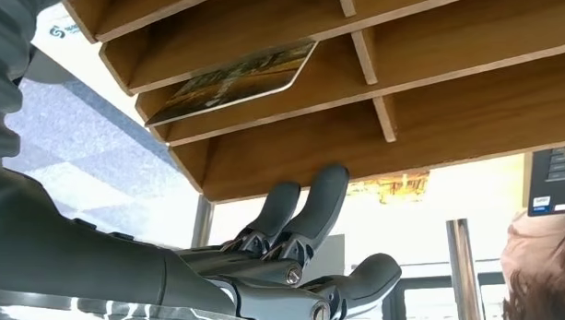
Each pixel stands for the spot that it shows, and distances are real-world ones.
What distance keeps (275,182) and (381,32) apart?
78 millimetres

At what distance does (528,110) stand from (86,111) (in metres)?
1.804

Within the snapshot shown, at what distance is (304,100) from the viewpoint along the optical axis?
15.6cm

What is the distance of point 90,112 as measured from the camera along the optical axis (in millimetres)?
1685

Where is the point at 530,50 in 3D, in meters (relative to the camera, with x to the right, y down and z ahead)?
(0.081, -0.036, 0.129)

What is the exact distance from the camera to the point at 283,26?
0.460 feet

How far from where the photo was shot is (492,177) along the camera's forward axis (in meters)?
0.445

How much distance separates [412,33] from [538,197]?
411 millimetres

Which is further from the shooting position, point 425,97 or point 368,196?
point 368,196

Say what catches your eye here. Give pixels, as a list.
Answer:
- picture-printed card (231, 83)

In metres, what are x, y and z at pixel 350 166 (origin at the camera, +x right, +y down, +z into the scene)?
(0.029, 0.003, 0.166)

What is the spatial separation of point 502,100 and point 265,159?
103mm

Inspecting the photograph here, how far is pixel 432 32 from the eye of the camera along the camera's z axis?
0.482 ft

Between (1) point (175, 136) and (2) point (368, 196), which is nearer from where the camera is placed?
(1) point (175, 136)

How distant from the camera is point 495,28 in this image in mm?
138

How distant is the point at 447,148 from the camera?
0.151 meters

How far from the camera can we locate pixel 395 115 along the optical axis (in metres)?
0.168

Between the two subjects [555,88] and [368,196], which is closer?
[555,88]
